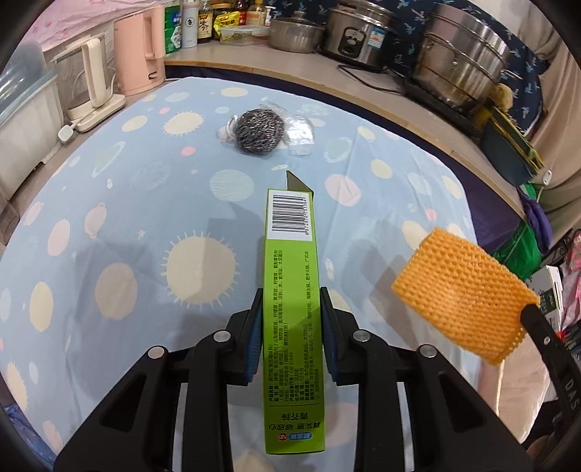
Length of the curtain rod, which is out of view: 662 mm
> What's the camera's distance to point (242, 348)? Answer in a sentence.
That's 73 millimetres.
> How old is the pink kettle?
I can't tell the kettle's age from a photo.
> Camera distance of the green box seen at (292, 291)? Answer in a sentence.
It's 105 millimetres away.
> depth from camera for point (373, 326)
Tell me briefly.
Depth: 175 millimetres.
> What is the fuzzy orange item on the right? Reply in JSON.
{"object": "cloth"}
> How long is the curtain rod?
662 mm
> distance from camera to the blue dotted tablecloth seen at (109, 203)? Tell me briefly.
Depth: 185 millimetres.
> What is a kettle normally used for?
It is normally used for boiling water.
